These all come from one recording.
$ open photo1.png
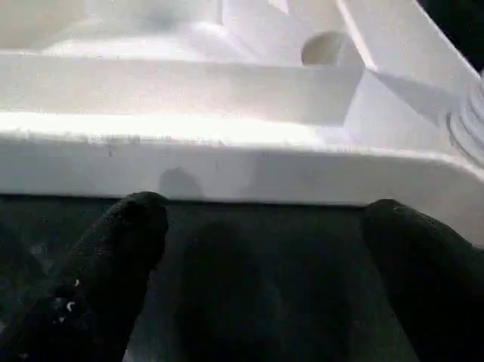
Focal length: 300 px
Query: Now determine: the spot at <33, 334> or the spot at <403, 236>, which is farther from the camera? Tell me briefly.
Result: The spot at <403, 236>, I'd say.
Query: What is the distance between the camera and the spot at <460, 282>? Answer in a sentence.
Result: It's 6 centimetres away.
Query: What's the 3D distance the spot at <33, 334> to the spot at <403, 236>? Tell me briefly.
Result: Best guess: 9 centimetres.
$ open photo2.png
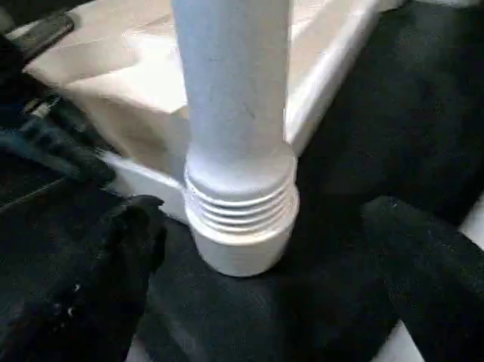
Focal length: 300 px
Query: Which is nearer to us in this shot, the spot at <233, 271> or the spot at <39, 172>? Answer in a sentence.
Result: That's the spot at <233, 271>.
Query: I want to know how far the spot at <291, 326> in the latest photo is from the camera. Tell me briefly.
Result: Depth: 15 centimetres.
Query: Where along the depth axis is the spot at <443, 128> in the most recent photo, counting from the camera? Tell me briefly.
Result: Maybe 27 centimetres.
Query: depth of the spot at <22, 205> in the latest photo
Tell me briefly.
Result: Maybe 20 centimetres.
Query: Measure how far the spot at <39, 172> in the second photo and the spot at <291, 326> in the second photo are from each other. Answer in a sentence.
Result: The distance is about 21 centimetres.
